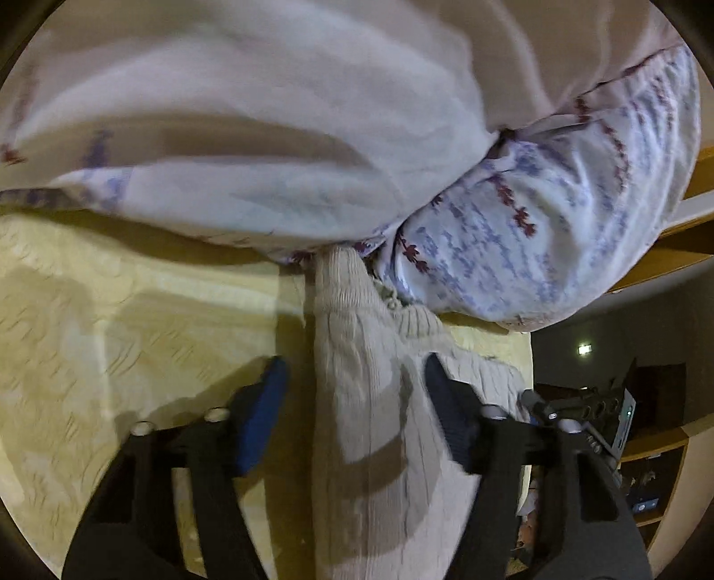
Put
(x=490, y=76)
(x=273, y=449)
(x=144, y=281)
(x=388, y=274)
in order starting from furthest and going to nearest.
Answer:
(x=388, y=274) → (x=273, y=449) → (x=144, y=281) → (x=490, y=76)

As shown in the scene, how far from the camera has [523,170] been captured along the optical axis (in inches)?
4.50

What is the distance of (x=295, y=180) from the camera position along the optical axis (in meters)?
0.070

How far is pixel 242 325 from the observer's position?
0.361ft

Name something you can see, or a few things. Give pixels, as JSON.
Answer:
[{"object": "yellow bedspread", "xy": [111, 334]}, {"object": "folded cream cable-knit sweater", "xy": [366, 437]}]

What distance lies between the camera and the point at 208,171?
59mm

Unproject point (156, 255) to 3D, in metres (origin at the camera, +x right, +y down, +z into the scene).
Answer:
(-0.079, -0.015, 0.088)

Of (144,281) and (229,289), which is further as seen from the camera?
(229,289)

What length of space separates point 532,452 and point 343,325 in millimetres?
86

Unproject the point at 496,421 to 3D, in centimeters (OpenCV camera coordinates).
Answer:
(4.3, 4.0, 7.0)

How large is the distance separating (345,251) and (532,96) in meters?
0.110

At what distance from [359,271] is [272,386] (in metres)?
0.065

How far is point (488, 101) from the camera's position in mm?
75

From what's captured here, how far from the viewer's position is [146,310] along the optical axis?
3.22 inches

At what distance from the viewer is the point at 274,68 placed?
0.041 m

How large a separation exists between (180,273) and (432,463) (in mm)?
136

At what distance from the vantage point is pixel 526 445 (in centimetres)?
6.0

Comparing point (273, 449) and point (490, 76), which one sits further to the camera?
point (273, 449)
